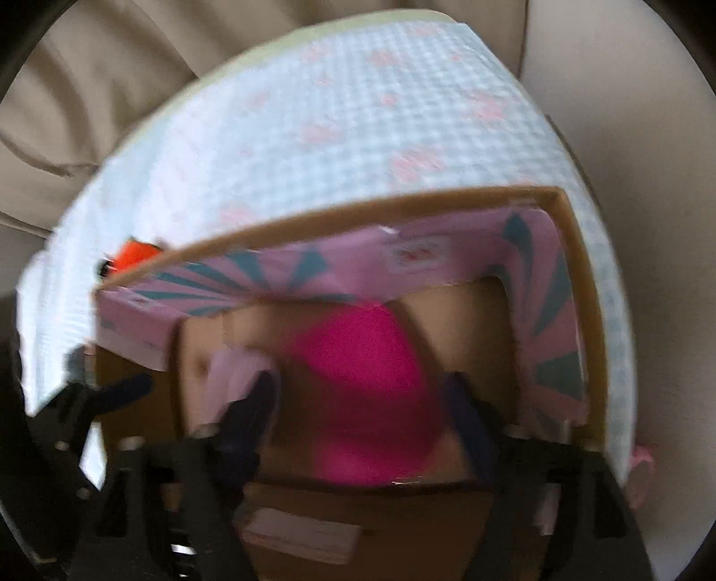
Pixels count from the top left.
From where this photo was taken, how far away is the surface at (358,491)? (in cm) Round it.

17 centimetres.

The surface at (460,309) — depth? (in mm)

178 millimetres.

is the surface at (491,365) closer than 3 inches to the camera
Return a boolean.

False

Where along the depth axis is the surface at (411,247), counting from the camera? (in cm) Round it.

13 centimetres.

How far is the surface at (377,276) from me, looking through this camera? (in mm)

160 millimetres.

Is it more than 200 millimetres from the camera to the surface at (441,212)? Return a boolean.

False

